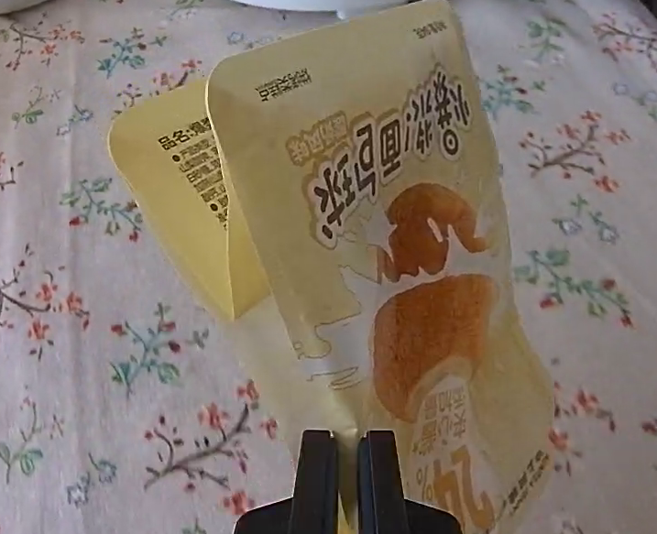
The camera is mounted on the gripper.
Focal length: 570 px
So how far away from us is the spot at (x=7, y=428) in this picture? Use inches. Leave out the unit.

9.4

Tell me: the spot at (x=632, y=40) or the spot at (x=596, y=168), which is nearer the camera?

spot at (x=596, y=168)

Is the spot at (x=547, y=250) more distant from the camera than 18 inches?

no

